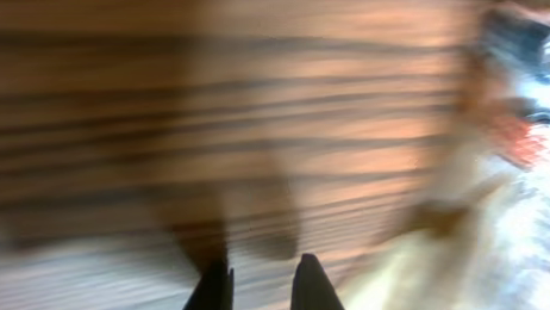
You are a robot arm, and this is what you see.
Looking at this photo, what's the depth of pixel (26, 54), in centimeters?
Depth: 5.6 cm.
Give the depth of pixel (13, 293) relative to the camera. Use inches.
I'd estimate 3.0 in.
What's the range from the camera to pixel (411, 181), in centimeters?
Around 10.2 cm.
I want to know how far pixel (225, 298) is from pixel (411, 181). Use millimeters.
My estimate is 57 mm.
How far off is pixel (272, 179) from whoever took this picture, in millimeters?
I'd say 85 mm.
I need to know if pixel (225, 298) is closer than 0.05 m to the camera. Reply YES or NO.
NO
